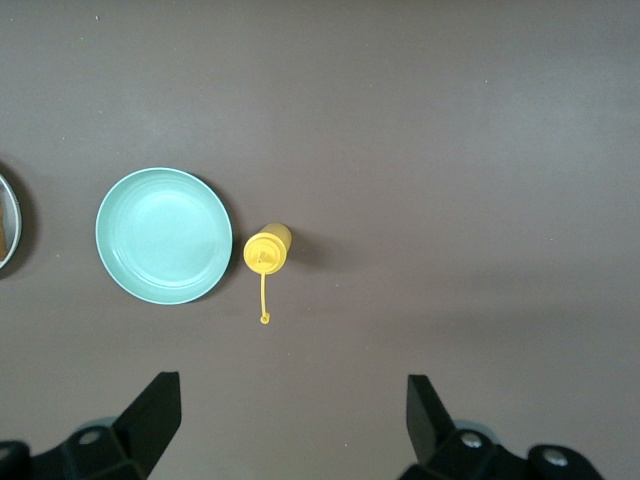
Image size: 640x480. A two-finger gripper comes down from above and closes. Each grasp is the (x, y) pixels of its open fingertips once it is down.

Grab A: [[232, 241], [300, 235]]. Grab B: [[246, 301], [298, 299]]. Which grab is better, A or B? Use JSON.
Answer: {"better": "A", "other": "off_balance"}

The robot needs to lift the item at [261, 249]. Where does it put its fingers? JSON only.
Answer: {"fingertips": [[239, 256], [295, 257]]}

